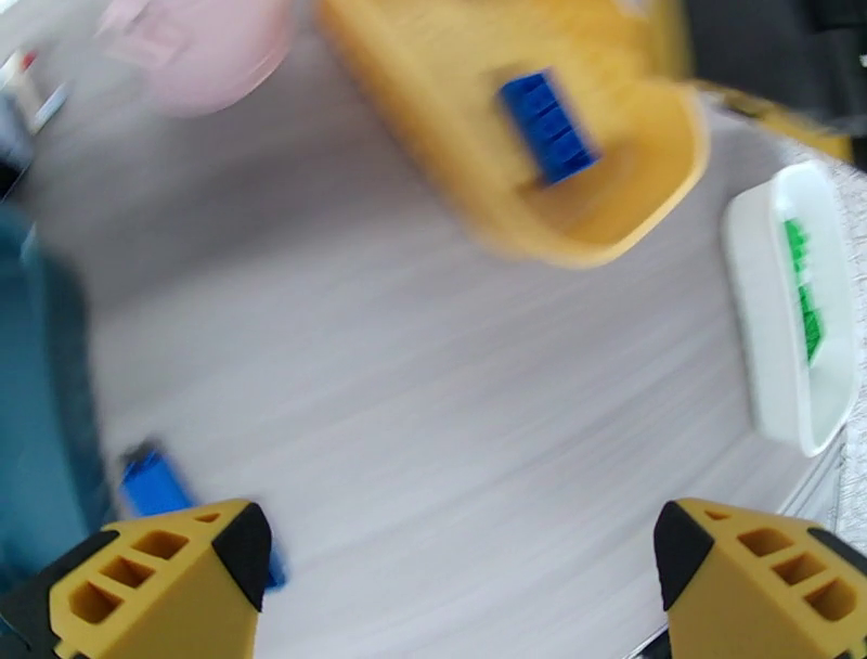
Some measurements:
Question: Where does the white tray at (802,401) sit, left or right, with respect to the gripper? Return JSON.
Answer: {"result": "right"}

Question: Where does the blue brick at (543,119) sit, left or right, with respect to the gripper? Return JSON.
Answer: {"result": "right"}

Question: How far is the fingertip position from the yellow tray at (435,60) in mm? Return JSON.
Answer: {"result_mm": 248}

Question: How far ahead, along the approach direction, is the blue brick at (543,119) from the gripper fingers in mm? Return JSON.
Answer: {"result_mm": 197}

Question: What forward distance along the gripper's pointing direction separates the fingertips from the white tray at (802,401) in mm? Return JSON.
Answer: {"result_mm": 142}

